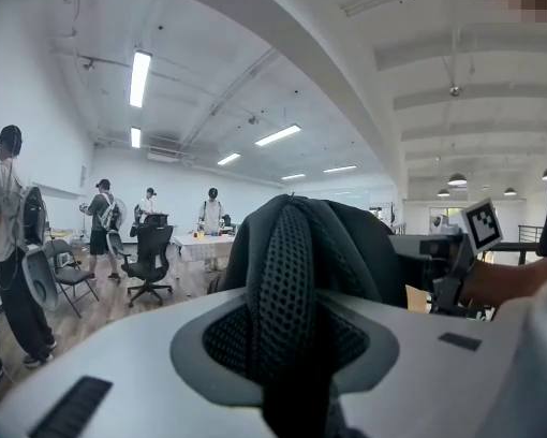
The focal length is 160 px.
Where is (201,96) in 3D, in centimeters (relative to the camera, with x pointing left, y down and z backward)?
(147.6, -242.3, -259.7)

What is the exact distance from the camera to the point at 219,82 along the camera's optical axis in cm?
225.1

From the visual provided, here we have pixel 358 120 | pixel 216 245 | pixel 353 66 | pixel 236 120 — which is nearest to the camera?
pixel 353 66

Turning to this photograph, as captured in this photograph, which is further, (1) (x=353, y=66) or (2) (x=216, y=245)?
(2) (x=216, y=245)

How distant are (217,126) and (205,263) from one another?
3683mm

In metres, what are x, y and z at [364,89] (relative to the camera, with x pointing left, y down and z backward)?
(-0.842, -1.207, -1.126)

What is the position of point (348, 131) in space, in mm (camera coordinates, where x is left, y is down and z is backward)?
(-2172, -2551, -4087)

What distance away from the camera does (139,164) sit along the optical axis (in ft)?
13.704

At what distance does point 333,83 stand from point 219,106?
9.781ft

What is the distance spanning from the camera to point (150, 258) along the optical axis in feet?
5.623

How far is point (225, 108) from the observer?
3.318 meters

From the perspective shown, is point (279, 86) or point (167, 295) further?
point (279, 86)

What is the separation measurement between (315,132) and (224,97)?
284.9 cm

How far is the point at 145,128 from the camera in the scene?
3.438 m

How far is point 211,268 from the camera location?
3217 mm

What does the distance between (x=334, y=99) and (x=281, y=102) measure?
261.0cm

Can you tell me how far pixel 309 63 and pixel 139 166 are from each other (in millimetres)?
5660

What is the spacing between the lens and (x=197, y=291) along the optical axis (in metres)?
2.267

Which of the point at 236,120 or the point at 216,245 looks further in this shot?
the point at 236,120

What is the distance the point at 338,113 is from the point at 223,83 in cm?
268.0

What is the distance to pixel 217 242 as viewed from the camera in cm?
236.6

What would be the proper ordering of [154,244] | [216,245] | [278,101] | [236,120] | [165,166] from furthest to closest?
[165,166] > [236,120] > [278,101] > [216,245] > [154,244]

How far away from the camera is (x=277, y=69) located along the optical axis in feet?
7.016
